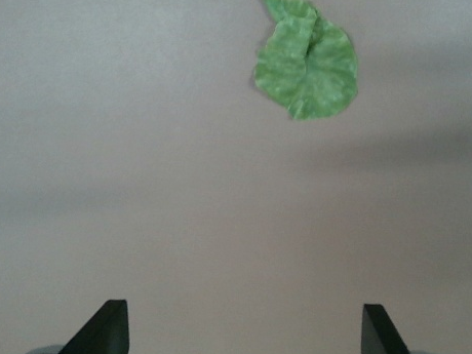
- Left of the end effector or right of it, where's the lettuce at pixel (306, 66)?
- right
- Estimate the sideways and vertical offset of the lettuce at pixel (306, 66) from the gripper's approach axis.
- right by 48 millimeters and up by 153 millimeters
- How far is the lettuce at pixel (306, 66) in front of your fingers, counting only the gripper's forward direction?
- 280 millimeters
